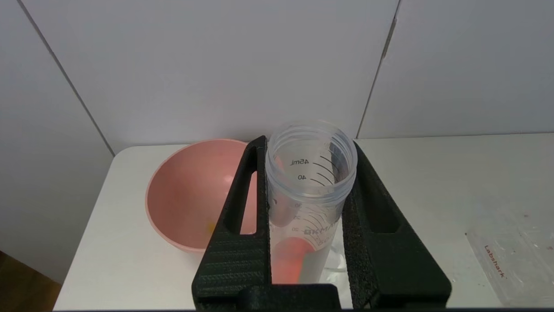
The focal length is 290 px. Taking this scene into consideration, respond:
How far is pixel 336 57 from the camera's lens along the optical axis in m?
0.364

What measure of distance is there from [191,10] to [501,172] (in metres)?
0.489

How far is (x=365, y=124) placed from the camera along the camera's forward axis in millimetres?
459

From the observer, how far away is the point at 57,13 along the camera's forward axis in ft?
0.981

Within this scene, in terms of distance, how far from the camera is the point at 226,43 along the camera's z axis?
0.340 m

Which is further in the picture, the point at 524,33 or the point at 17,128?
the point at 17,128

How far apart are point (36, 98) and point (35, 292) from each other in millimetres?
979

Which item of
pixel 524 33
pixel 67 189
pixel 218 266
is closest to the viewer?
pixel 218 266

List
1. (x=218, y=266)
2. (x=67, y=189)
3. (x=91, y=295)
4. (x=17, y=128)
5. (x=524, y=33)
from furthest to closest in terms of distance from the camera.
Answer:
(x=67, y=189) > (x=17, y=128) > (x=524, y=33) > (x=91, y=295) > (x=218, y=266)

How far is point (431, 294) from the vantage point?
0.207 feet

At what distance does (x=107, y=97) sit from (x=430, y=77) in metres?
0.441

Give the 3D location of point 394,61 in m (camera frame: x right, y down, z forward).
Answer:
(0.153, -0.123, 0.375)

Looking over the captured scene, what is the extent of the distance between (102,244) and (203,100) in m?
0.227

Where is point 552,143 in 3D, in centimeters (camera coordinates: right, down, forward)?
(45.8, -2.1, 47.6)

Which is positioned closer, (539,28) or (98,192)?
(539,28)

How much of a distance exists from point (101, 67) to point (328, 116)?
1.016 feet

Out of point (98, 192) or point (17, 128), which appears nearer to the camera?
point (17, 128)

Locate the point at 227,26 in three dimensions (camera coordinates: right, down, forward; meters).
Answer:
(-0.055, -0.146, 0.324)

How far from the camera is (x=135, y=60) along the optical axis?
1.139 ft

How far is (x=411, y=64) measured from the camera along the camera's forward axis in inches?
14.96

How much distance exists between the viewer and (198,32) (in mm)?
327

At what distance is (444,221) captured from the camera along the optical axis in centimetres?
38.7

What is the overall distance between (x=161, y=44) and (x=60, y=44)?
11.2cm
